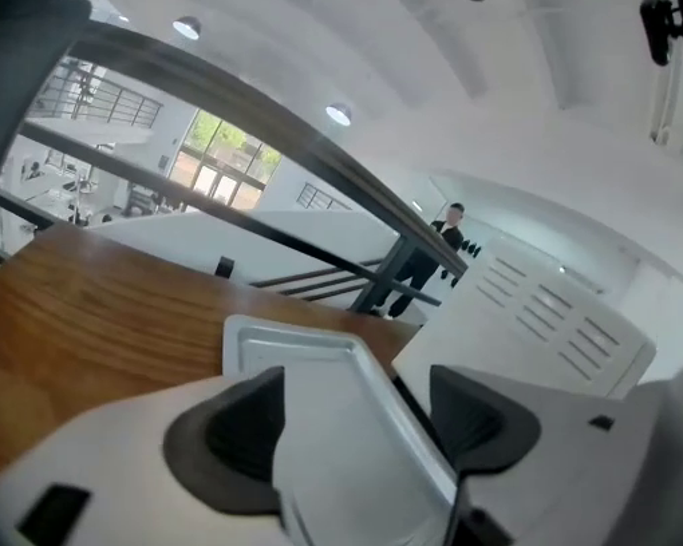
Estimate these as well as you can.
farther one between the spot at pixel [489, 291] and the spot at pixel [435, 241]:
the spot at pixel [435, 241]
lens-to-spot at pixel [470, 102] distance:
2.16m
the spot at pixel [477, 248] depth:
3.49m
measured distance the spot at pixel [435, 241] to the spot at pixel [477, 248]:
3.74m
